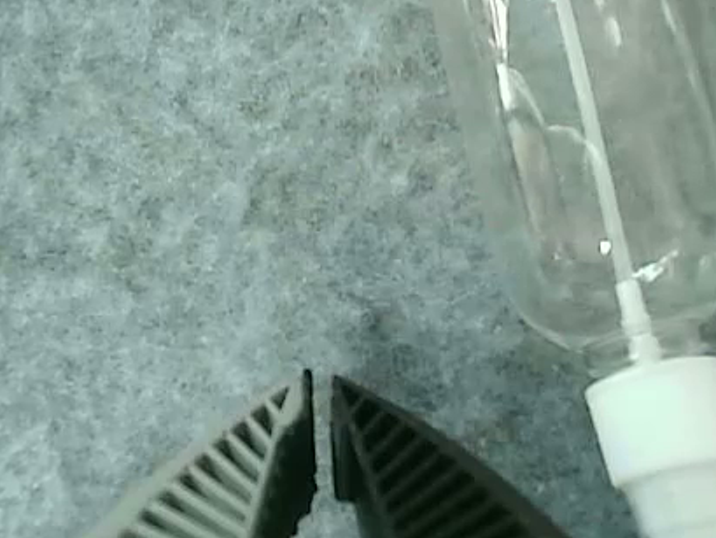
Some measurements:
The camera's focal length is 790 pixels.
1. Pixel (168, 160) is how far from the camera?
Roughly 177 millimetres
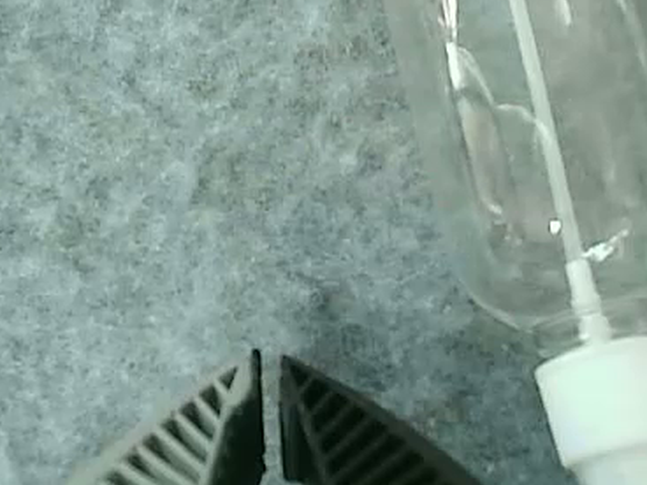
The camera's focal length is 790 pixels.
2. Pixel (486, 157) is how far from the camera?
Roughly 154 millimetres
